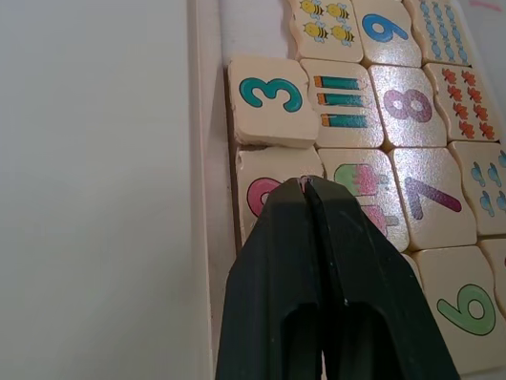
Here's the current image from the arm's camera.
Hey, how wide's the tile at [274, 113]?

2.7 cm

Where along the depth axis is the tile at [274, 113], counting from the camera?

12.4 cm

